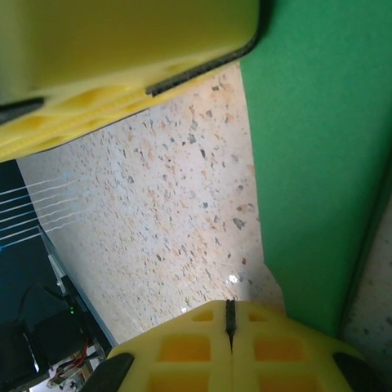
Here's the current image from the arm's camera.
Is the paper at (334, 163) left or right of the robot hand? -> right
